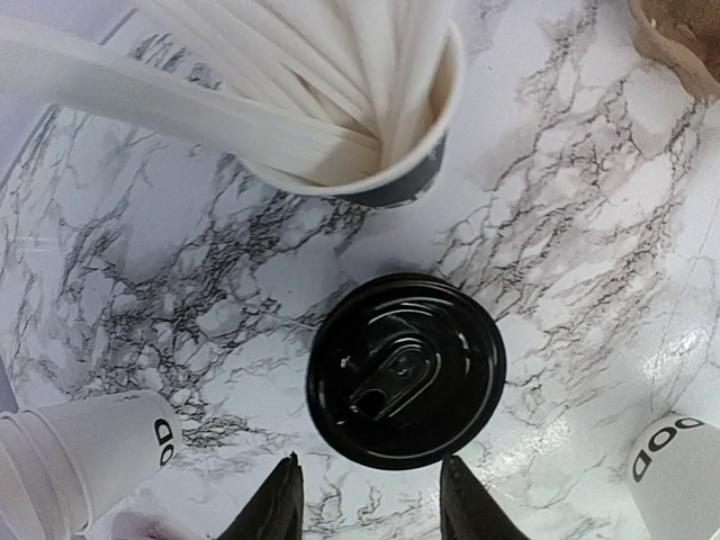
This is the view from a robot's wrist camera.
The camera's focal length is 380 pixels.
<question>How far forward, along the gripper's axis, is the black lid from the tips of the jaws?</question>
<answer>About 8cm</answer>
<question>Relative to my gripper, is the black lid on the left or the right?</question>
<answer>Right</answer>
